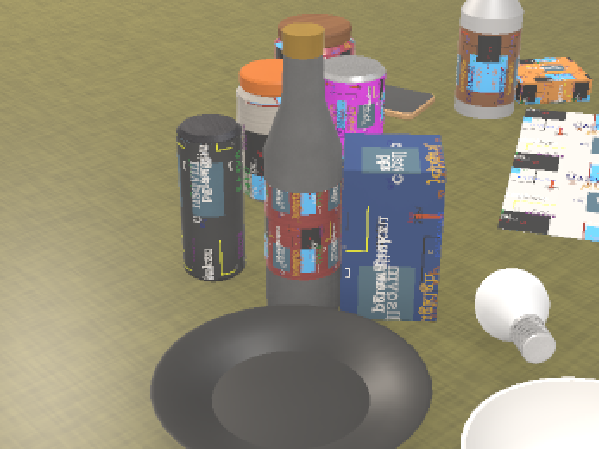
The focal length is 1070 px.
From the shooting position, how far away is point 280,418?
73.8 centimetres

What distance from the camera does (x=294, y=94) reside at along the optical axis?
2.531ft

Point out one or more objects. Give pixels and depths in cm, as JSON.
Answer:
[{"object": "bottle", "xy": [489, 47], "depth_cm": 116.6}, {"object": "box", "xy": [392, 225], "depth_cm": 81.0}, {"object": "can", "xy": [211, 196], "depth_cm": 85.9}, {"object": "bulb", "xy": [517, 311], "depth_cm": 78.8}]

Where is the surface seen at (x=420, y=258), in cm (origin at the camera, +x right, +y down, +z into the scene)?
(9.2, 2.6, 82.2)

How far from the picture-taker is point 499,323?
796 mm

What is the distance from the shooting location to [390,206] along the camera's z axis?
0.80 metres

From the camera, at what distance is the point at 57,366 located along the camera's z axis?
797mm

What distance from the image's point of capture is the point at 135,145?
1145mm

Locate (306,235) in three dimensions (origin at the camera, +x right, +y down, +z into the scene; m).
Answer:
(0.005, 0.008, 0.809)

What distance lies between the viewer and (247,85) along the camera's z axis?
3.204 ft

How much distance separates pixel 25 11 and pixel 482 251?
90.4 centimetres

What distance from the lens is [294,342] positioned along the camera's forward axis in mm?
813
